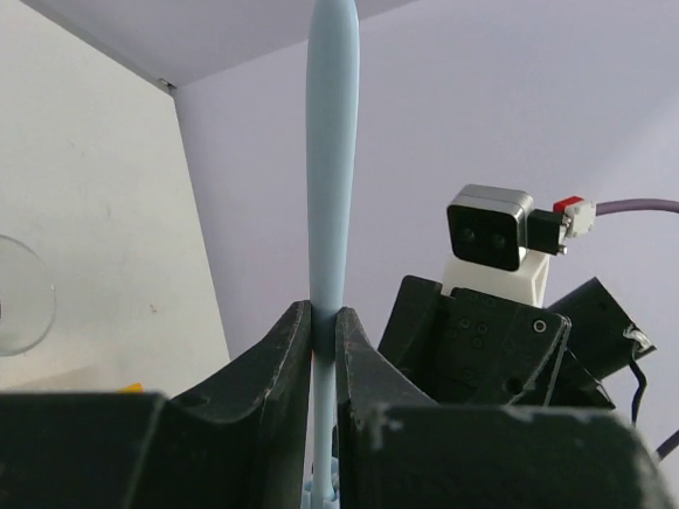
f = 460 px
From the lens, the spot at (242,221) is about 0.847 m away.
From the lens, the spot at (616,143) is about 0.705 m away.
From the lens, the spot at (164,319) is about 0.651 m away.
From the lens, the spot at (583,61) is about 0.718 m away.
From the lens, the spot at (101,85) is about 0.649 m away.
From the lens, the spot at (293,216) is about 0.827 m away.
